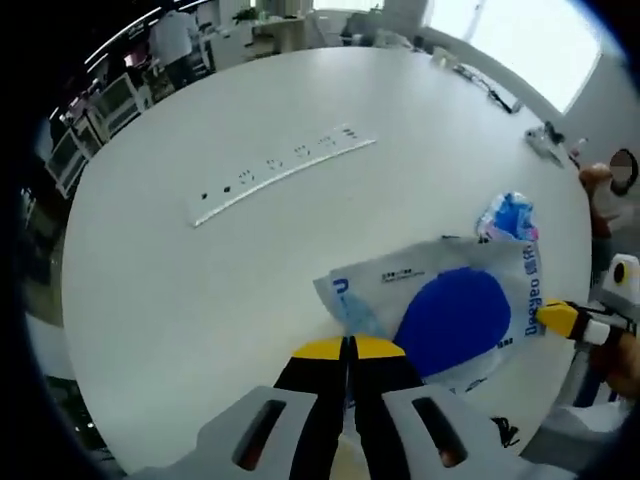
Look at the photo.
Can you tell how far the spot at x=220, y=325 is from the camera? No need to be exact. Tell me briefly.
Relative to the camera, the spot at x=220, y=325 sits at a depth of 18 centimeters.
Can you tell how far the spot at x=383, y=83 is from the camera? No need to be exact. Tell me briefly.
Relative to the camera, the spot at x=383, y=83 sits at a depth of 41 centimeters.
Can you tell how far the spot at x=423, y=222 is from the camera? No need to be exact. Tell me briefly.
Relative to the camera, the spot at x=423, y=222 sits at a depth of 25 centimeters.
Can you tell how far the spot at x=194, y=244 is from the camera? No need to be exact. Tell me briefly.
Relative to the camera, the spot at x=194, y=244 sits at a depth of 20 centimeters.
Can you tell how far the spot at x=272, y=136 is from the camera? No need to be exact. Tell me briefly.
Relative to the camera, the spot at x=272, y=136 sits at a depth of 28 centimeters.
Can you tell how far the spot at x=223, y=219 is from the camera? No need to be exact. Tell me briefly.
Relative to the camera, the spot at x=223, y=219 sits at a depth of 22 centimeters.
